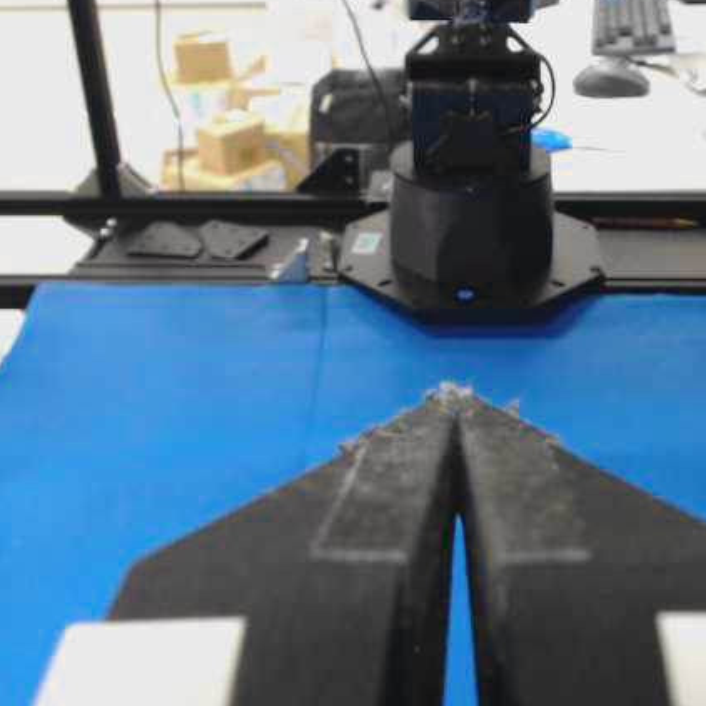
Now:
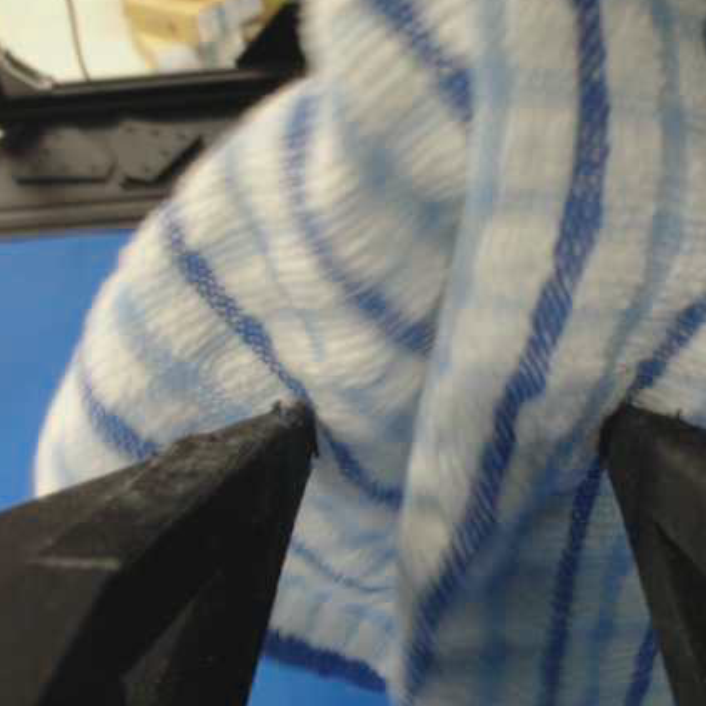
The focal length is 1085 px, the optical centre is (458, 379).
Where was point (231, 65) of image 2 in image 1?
[292, 191]
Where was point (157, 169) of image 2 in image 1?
[235, 252]
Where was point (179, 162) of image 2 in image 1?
[253, 249]
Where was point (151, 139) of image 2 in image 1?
[231, 234]
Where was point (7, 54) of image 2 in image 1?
[127, 165]
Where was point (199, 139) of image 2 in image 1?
[267, 236]
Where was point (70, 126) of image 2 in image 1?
[170, 221]
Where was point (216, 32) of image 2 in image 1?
hidden
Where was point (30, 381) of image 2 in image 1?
[145, 369]
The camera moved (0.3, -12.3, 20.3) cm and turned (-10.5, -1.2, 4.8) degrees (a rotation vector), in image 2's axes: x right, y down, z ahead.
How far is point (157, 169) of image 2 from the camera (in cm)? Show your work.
Match in image 1: (235, 252)
Lens distortion: small
With the camera's turn undone = (235, 252) rotated by (10.5, 1.2, -4.8) degrees = (232, 64)
Shift in y = 64 - 169 = -105 px
Pixels from centre = 64 - 379 = -315 px
Depth = (focal length * move down - pixels from centre * move ahead) / shift = (1085 * (-12.3) - (-315) * 20.3) / (-105) = (-13345.5 - (-6394.5)) / (-105) = -6951 / (-105) = 66.2 cm
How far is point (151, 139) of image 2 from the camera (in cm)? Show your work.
Match in image 1: (231, 234)
Lens distortion: small
With the camera's turn undone = (231, 234) rotated by (10.5, 1.2, -4.8) degrees = (226, 45)
Shift in y = 45 - 139 = -94 px
Pixels from centre = 45 - 379 = -334 px
Depth = (focal length * move down - pixels from centre * move ahead) / shift = (1085 * (-12.3) - (-334) * 20.3) / (-94) = (-13345.5 - (-6780.2)) / (-94) = -6565.3 / (-94) = 69.8 cm
